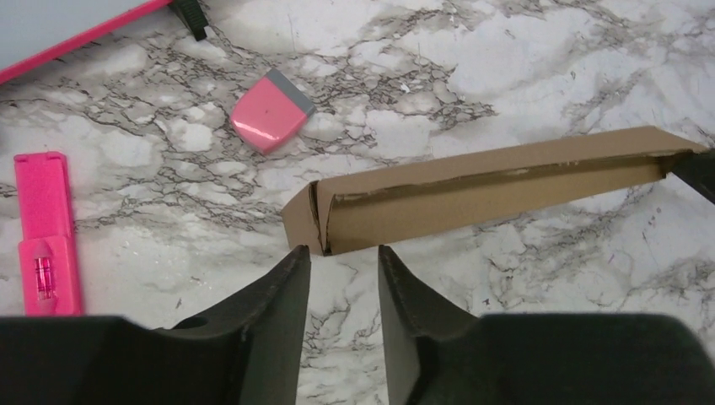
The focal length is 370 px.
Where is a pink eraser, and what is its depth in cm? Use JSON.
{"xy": [274, 109], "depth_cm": 25.7}
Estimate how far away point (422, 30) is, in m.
0.321
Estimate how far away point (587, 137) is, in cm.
19.9
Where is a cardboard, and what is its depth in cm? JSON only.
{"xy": [356, 211], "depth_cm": 16.2}
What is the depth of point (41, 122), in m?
0.237
